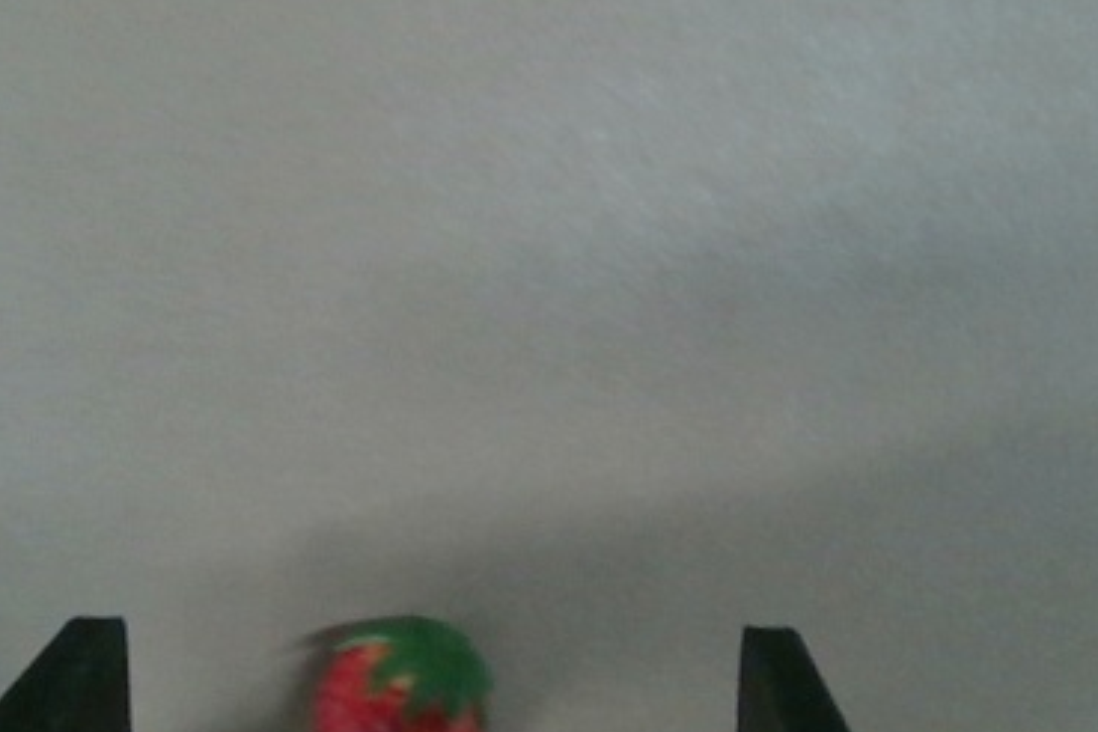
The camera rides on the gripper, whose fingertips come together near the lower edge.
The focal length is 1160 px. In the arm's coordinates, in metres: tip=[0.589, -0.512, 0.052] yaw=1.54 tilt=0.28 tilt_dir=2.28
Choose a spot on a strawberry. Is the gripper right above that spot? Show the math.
Strawberry: at (400, 718)
Where the gripper would land: (403, 646)
Gap right in the image ≈ -0.001 m
Gap up in the image ≈ -0.011 m
Image right, in the arm's axes = (cos(yaw), sin(yaw)) = (cos(1.54), sin(1.54)) = (0.031, 1.000)
Image up, in the arm's axes = (-sin(yaw), cos(yaw)) = (-1.000, 0.031)
Move = gap right × image right + gap up × image up = -0.001 × (0.031, 1.000) + (-0.011) × (-1.000, 0.031) = (0.011, -0.001) m
New position = tip + move = (0.589, -0.512) + (0.011, -0.001) = (0.600, -0.513) m
Length of the move = √(0.011² + (-0.001)²) = 0.011 m
Lined up (within 0.02 m)? 0.011 < 0.02, so yes
